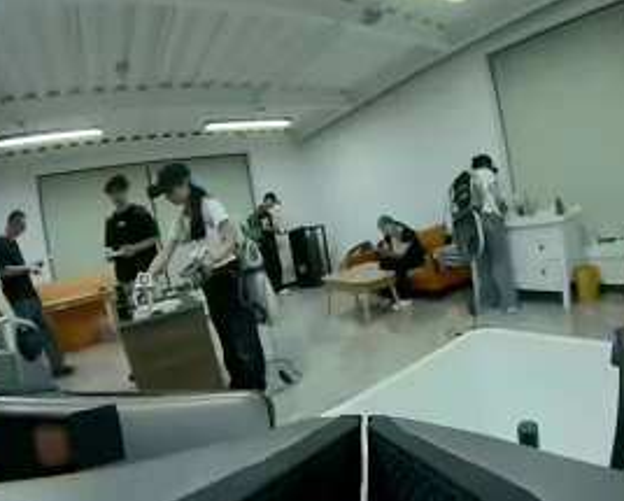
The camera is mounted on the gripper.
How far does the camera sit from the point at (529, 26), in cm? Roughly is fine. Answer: 262 cm.
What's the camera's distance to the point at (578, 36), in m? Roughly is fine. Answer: 2.28 m.
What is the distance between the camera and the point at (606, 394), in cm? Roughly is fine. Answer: 74 cm.
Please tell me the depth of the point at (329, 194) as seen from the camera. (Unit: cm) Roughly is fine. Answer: 578 cm.
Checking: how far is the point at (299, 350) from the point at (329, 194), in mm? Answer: 3340 mm.
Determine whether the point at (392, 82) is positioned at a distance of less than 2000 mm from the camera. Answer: No.
